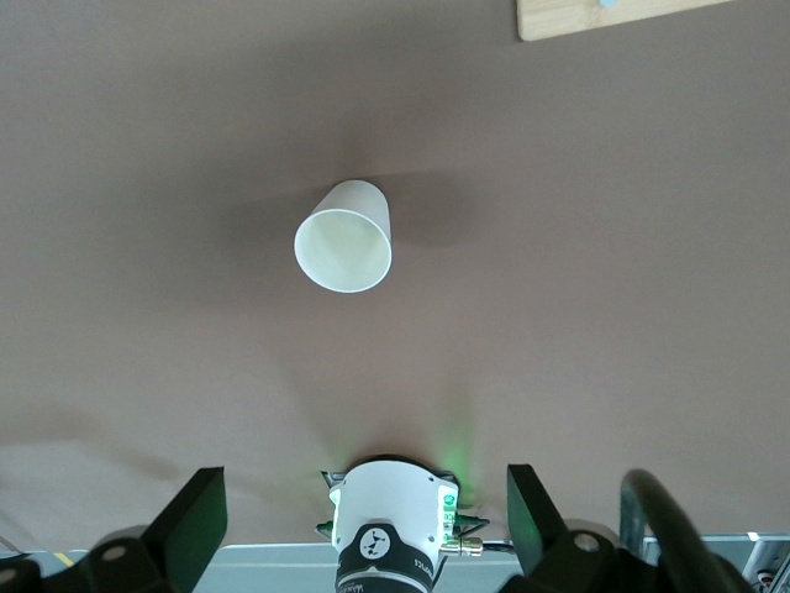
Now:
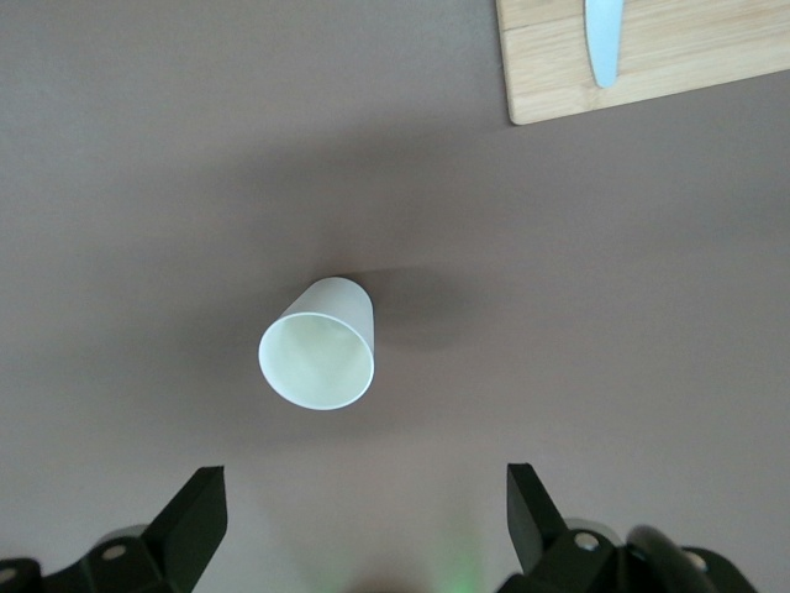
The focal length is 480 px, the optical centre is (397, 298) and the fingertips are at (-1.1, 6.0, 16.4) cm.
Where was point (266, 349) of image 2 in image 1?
[300, 239]
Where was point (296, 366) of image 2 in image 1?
[324, 256]
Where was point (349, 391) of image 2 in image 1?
[368, 278]
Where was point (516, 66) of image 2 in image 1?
out of view
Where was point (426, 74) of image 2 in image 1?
out of view
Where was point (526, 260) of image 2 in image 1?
[527, 167]
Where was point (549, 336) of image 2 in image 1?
[544, 236]
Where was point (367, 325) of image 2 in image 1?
[384, 223]
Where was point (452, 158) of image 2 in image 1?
[463, 71]
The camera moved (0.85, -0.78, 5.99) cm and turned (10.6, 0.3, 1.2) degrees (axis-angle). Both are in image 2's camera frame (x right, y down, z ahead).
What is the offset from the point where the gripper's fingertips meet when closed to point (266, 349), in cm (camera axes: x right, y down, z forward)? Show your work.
Same point in image 1: (300, 239)
Lens distortion: small
Without the rotation = (300, 239) rotated by (-10.6, -0.3, -1.2) degrees = (298, 330)
Parallax in x = 298 − 266 = 32 px
Pixels from centre = 298 − 397 = -99 px
Depth = (focal length × move right − pixels from centre × move ahead) / parallax = (480 × 0.85 − (-99) × 5.99) / 32 = (408 − (-593.01)) / 32 = 1001.01 / 32 = 31.3 cm
Right of the camera = (x − centre x) × depth / focal length = (266 − 397) × 31.3 / 480 = -8.5 cm
Down from the camera = (y − centre y) × depth / focal length = (349 − 298) × 31.3 / 480 = 3.3 cm
From the fingertips = (right, down, depth) − fingertips = (-8.5, 3.3, 31.3) − (-1.1, 6.0, 16.4) = (-7.4, -2.7, 14.9) cm
Between the fingers? no
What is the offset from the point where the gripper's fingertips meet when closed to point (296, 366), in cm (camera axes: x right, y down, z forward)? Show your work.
Same point in image 1: (324, 256)
Lens distortion: small
Without the rotation = (324, 256) rotated by (-10.6, -0.3, -1.2) degrees = (321, 347)
Parallax in x = 321 − 296 = 25 px
Pixels from centre = 321 − 397 = -76 px
Depth = (focal length × move right − pixels from centre × move ahead) / parallax = (480 × 0.85 − (-76) × 5.99) / 25 = (408 − (-455.24)) / 25 = 863.24 / 25 = 34.5 cm
Right of the camera = (x − centre x) × depth / focal length = (296 − 397) × 34.5 / 480 = -7.3 cm
Down from the camera = (y − centre y) × depth / focal length = (366 − 298) × 34.5 / 480 = 4.9 cm
From the fingertips = (right, down, depth) − fingertips = (-7.3, 4.9, 34.5) − (-1.1, 6.0, 16.4) = (-6.2, -1.1, 18.1) cm
Between the fingers? no
